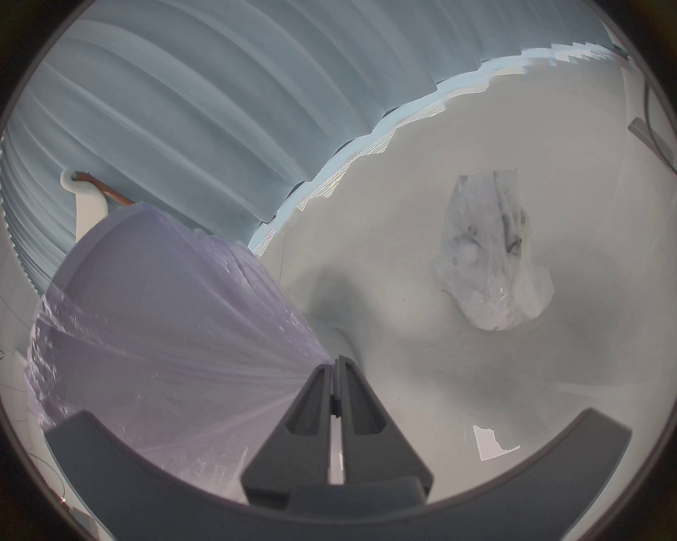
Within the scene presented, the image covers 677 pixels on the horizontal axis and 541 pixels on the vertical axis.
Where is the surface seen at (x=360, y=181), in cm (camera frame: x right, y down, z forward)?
(5.2, -20.6, 39.2)

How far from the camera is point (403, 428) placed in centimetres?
13.3

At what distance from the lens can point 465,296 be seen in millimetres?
128

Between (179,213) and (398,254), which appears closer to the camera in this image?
(398,254)

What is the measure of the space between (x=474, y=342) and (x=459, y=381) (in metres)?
0.037

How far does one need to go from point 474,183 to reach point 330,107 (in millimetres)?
495

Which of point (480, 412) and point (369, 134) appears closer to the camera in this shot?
point (480, 412)

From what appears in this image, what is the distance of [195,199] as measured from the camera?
495 mm

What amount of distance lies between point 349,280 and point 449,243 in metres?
0.154

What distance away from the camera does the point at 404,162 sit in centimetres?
31.7

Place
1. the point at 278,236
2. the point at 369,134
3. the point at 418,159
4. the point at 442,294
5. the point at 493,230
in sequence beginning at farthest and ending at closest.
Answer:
the point at 278,236 → the point at 369,134 → the point at 418,159 → the point at 442,294 → the point at 493,230

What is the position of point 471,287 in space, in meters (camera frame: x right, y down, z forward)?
(0.103, 0.013, 0.122)

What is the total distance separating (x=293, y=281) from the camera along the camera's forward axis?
0.372 meters

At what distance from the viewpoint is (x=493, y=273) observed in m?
0.103

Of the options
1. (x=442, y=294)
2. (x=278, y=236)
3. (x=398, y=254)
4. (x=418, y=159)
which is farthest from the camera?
(x=278, y=236)

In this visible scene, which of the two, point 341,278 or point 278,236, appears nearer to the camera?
point 341,278

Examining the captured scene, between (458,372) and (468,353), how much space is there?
19 mm

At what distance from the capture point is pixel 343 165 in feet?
1.672

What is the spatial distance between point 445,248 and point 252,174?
57.2 cm

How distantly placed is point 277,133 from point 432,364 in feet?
1.877

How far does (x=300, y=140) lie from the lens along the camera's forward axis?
1.443 feet

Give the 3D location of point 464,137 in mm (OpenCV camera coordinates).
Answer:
(228, -240, 240)

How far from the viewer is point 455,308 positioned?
15.8 centimetres
